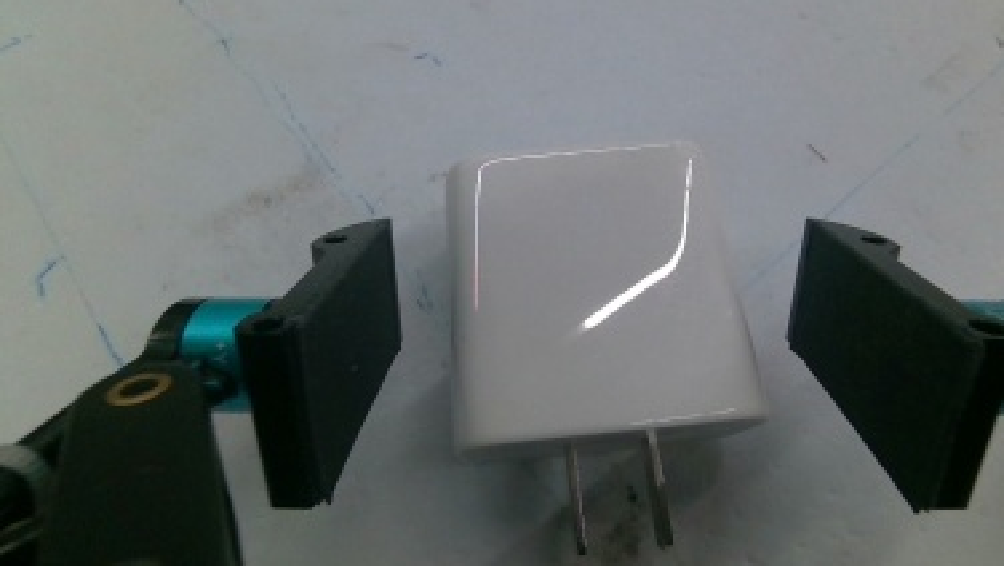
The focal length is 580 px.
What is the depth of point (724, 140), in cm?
13.3
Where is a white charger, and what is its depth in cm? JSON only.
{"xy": [604, 351], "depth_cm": 9.1}
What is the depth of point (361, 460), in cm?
10.4
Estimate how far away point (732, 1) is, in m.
0.152
